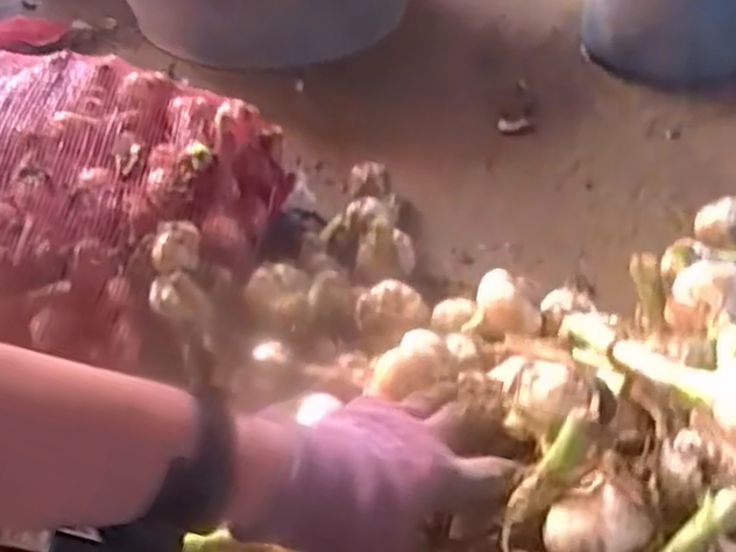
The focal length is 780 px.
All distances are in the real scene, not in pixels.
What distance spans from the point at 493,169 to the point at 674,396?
1.913 feet

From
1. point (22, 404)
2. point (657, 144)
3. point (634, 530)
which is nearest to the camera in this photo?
point (22, 404)

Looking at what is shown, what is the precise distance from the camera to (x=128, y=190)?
0.717 metres

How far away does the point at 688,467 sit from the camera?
16.76 inches

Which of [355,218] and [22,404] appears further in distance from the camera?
[355,218]

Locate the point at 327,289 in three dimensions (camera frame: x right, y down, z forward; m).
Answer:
(-0.039, 0.012, 0.737)

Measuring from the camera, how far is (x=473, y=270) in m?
0.902

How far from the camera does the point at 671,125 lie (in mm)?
1096

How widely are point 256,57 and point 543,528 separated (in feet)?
2.904

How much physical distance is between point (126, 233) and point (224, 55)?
0.555m

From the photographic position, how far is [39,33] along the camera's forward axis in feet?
4.205

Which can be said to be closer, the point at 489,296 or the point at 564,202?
the point at 489,296

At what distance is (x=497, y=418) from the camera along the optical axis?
0.460m

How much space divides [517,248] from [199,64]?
0.635m

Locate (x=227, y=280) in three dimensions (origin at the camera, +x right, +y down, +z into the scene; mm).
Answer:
(-123, 3, 675)

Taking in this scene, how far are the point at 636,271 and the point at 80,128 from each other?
0.535 m

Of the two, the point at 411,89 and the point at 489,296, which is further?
the point at 411,89

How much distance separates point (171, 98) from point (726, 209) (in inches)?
23.89

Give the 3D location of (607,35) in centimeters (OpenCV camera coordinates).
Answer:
(35.8, -36.3, 118.1)

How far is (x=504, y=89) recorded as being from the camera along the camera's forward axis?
118.5cm

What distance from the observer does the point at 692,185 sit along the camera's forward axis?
104.0 centimetres

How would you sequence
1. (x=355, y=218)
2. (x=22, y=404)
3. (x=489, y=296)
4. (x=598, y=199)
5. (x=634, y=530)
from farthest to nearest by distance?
(x=598, y=199)
(x=355, y=218)
(x=489, y=296)
(x=634, y=530)
(x=22, y=404)

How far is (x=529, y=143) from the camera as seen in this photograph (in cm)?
105.7
